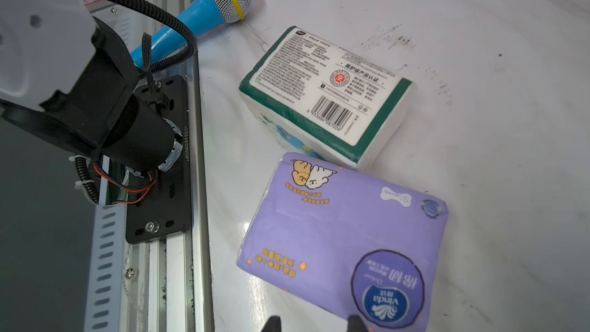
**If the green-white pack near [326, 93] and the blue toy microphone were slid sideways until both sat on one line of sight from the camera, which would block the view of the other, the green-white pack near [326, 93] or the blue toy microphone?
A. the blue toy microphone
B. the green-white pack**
B

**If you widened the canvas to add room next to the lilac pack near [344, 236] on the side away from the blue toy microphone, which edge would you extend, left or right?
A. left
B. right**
B

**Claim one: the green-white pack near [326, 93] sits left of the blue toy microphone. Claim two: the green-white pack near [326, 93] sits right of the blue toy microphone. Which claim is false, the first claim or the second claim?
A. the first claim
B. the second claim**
A

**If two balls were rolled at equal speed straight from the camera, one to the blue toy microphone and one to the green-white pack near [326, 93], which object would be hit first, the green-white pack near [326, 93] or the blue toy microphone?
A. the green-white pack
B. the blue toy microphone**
A

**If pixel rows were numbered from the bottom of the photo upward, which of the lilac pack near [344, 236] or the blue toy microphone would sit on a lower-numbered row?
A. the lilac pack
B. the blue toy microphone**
A

